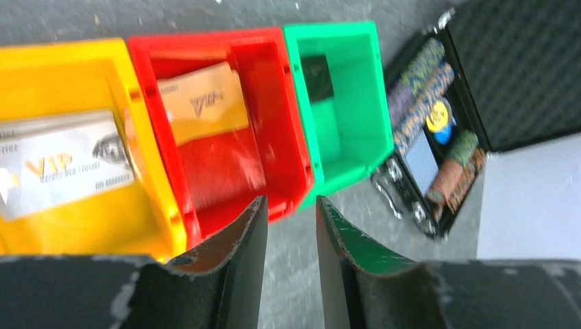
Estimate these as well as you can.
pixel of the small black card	317,77
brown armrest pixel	Not in view
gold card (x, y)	202,103
